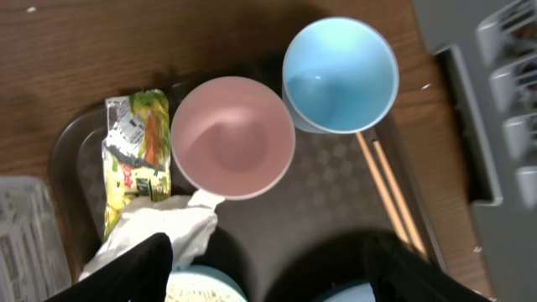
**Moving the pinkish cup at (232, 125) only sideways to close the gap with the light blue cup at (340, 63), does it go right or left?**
right

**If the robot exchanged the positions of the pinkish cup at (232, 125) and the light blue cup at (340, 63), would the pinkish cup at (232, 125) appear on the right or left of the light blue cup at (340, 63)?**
right

